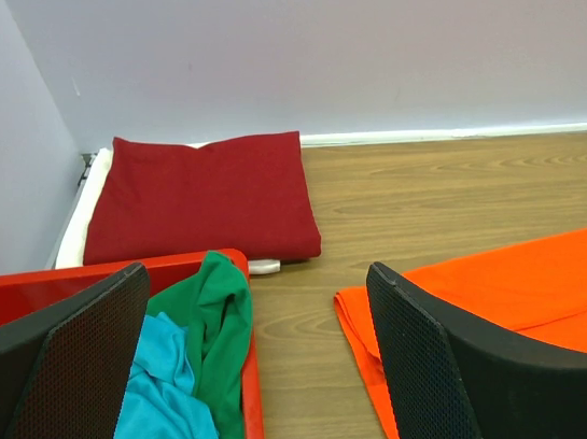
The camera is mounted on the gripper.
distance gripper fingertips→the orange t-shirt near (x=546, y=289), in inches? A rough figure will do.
Around 17 inches
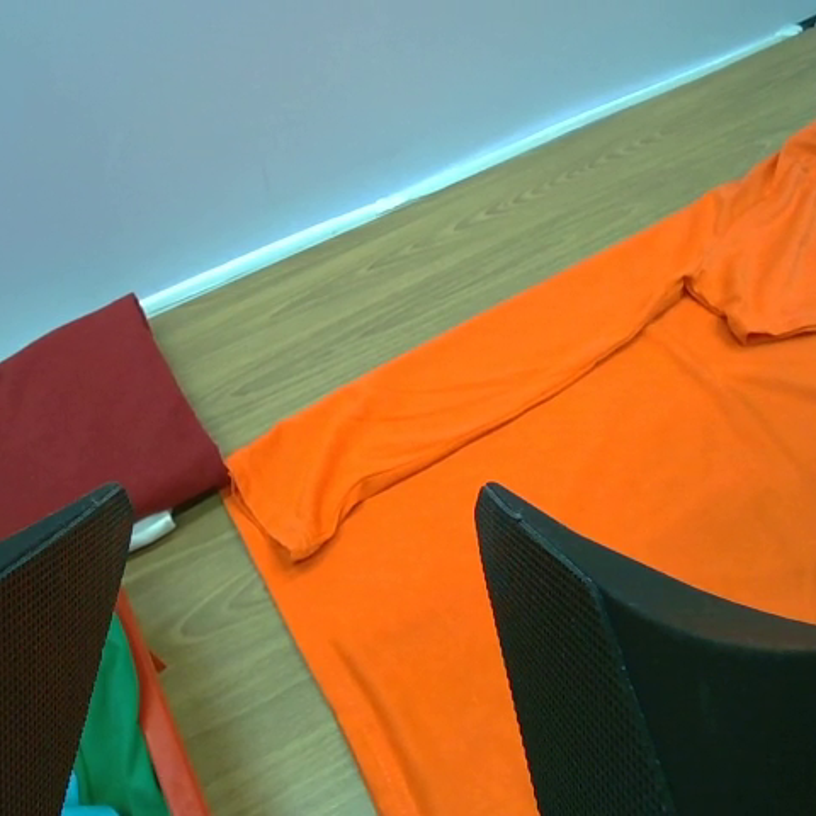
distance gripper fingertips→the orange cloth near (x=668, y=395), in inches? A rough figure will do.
Around 15 inches
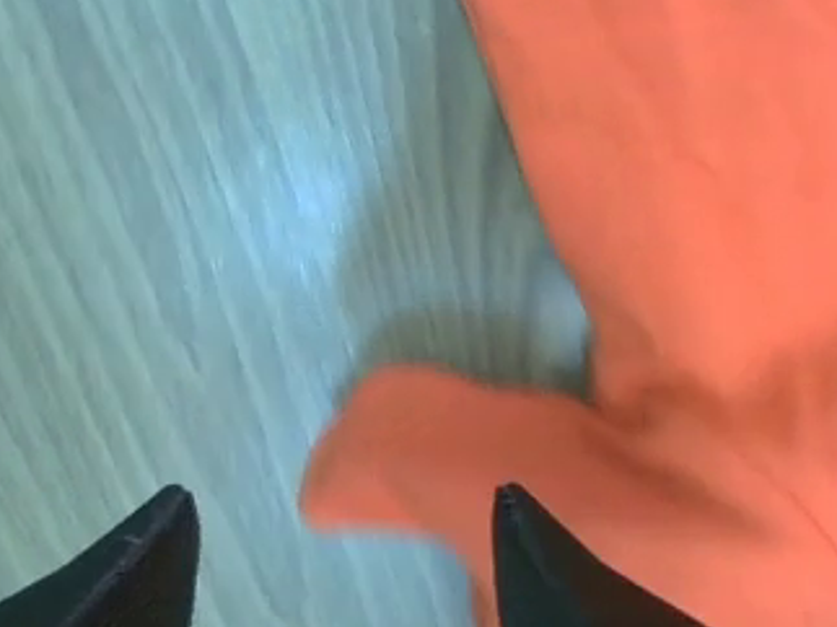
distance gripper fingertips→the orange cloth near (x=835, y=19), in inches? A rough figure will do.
Around 4 inches
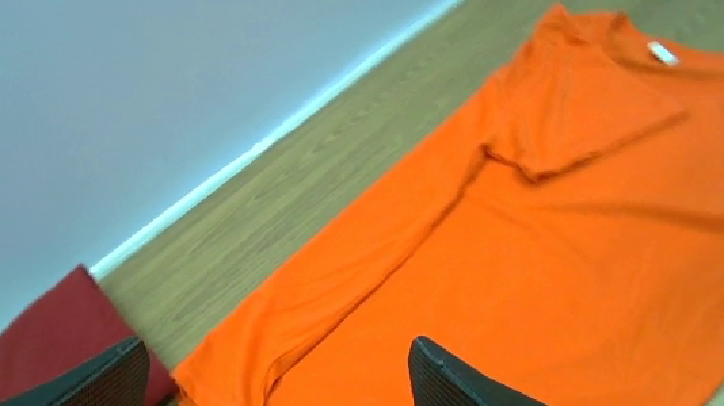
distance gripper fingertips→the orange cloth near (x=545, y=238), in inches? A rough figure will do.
Around 15 inches
